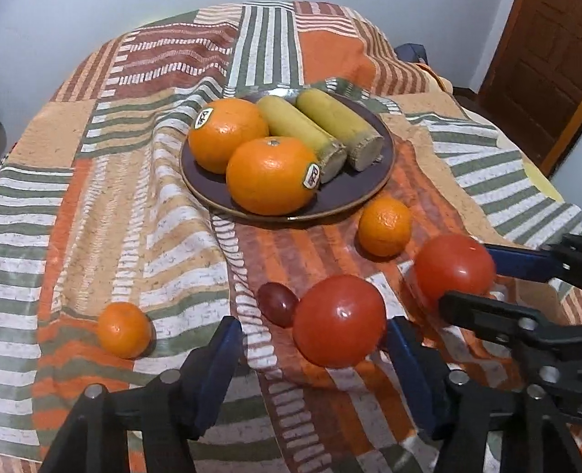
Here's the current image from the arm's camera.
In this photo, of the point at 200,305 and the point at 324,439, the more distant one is the point at 200,305.
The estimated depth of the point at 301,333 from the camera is 12.3 cm.
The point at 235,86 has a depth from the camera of 33.4 cm.
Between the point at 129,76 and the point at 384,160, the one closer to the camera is the point at 384,160.
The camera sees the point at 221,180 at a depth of 21.9 cm.
